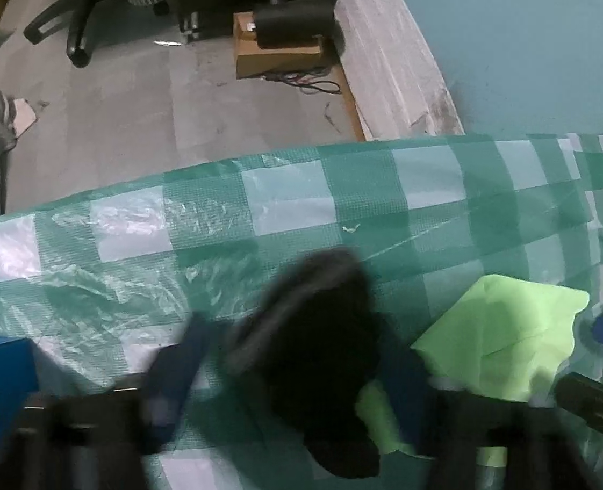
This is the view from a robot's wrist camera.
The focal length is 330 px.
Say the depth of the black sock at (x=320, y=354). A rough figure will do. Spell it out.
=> four inches
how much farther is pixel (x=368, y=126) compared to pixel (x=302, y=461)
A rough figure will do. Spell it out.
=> twenty-eight inches
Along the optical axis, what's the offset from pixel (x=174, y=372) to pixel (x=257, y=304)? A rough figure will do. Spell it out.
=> two inches
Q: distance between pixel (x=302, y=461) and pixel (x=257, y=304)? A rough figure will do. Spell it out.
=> three inches
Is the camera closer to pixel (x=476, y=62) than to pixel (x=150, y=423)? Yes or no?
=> no
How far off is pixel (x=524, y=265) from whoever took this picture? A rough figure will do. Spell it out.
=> six inches
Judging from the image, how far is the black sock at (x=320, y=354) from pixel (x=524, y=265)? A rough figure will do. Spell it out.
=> five inches
